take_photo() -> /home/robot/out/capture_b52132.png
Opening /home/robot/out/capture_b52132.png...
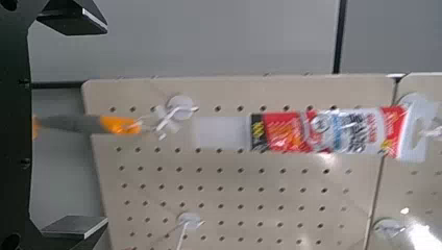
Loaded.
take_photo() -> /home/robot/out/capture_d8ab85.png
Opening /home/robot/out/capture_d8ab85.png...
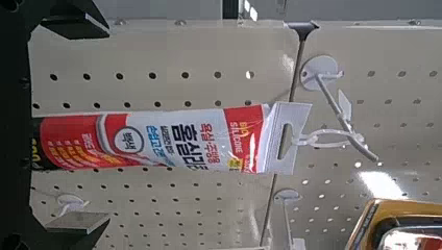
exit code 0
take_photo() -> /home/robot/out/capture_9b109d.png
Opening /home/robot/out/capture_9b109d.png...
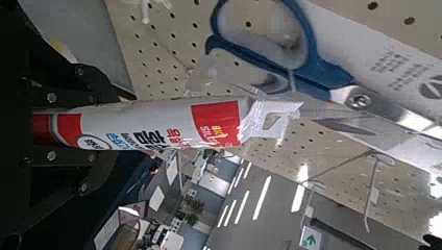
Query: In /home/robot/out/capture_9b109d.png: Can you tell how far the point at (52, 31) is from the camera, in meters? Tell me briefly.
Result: 0.463 m, roughly.
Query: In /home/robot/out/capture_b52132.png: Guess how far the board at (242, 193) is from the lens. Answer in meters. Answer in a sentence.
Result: It's roughly 0.323 m from the lens.
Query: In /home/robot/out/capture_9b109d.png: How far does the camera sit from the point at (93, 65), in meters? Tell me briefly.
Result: Estimated at 0.511 m.
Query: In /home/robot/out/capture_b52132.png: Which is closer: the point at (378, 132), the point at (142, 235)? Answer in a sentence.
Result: The point at (378, 132) is closest.
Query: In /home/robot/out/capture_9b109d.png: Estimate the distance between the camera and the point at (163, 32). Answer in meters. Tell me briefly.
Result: Close to 0.285 m.
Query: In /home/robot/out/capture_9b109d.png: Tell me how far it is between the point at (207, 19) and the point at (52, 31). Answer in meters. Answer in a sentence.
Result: I get 0.410 m.
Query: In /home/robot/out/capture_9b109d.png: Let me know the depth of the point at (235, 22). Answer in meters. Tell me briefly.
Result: Somewhere near 0.228 m.
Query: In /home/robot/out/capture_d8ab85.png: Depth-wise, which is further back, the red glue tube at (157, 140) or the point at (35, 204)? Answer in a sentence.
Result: The point at (35, 204) is the more distant one.
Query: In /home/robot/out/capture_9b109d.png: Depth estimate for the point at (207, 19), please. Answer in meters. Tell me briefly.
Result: Maybe 0.240 m.
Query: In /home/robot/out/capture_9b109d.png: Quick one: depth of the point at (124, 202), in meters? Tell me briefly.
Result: Estimated at 1.538 m.
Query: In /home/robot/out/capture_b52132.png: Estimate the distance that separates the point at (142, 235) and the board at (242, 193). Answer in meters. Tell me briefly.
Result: Close to 0.179 m.
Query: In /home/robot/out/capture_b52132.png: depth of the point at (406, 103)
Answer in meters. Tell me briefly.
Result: 0.269 m or so.
